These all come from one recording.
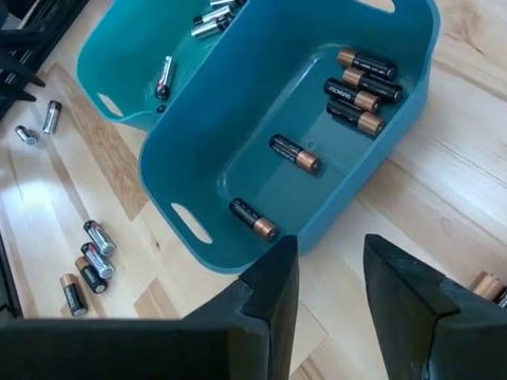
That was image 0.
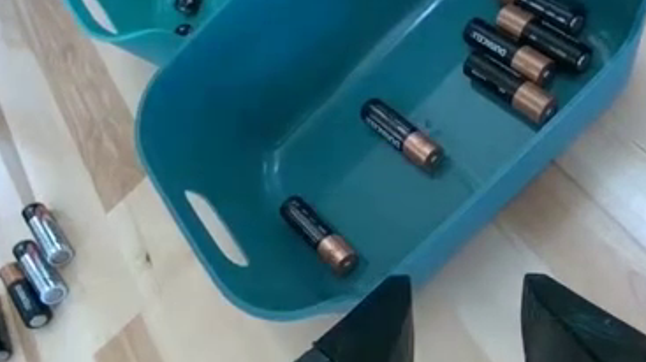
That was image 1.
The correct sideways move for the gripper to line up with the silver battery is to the left.
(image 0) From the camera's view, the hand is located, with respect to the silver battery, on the right.
